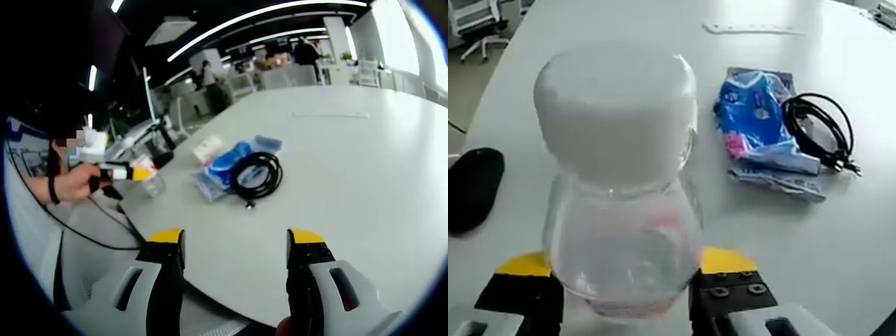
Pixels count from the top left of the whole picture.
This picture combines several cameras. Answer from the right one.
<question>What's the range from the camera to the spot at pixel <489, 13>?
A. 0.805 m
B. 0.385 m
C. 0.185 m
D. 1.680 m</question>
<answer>D.</answer>
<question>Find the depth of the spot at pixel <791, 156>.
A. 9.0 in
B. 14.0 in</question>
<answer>A.</answer>
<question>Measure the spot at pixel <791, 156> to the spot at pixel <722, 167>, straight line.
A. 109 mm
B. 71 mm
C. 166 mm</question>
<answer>B.</answer>
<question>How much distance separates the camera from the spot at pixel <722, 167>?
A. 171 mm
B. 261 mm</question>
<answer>B.</answer>
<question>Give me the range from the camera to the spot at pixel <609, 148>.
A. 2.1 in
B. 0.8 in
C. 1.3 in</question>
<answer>A.</answer>
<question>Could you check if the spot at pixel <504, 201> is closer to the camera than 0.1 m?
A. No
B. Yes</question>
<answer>A.</answer>
